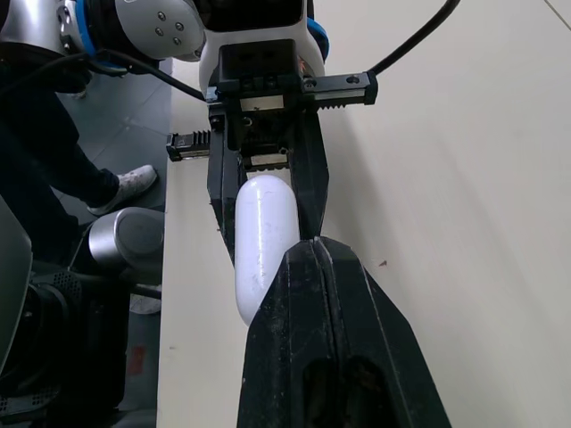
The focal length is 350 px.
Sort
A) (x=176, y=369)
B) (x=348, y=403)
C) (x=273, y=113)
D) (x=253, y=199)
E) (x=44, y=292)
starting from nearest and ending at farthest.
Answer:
(x=348, y=403), (x=253, y=199), (x=273, y=113), (x=176, y=369), (x=44, y=292)

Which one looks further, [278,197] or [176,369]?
[176,369]

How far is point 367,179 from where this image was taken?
276 millimetres

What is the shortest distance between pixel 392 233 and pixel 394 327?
0.643ft

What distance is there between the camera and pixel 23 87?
0.283m

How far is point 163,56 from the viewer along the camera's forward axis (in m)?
0.258

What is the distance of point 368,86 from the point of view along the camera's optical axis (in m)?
0.157

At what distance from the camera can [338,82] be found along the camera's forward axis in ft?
0.514

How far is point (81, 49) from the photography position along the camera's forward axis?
0.253m

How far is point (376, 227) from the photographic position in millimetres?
256

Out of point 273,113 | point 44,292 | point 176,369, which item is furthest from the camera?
point 44,292

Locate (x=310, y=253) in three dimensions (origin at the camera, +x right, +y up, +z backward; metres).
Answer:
(0.005, -0.009, -0.080)

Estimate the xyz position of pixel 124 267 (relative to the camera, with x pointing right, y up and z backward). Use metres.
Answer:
(-0.193, -0.061, -0.412)

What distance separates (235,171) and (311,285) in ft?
0.289

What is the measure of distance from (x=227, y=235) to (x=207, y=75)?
3.44 inches

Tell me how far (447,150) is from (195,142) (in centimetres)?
20.5

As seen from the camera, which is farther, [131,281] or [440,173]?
[131,281]

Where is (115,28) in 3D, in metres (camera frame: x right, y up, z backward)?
(-0.120, 0.131, -0.242)

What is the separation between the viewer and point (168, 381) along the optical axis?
225 millimetres

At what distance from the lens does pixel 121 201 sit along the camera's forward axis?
1.103 meters

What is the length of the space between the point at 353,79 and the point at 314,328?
0.426ft

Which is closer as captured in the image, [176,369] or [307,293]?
[307,293]

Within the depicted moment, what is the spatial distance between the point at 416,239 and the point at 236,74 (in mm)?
170
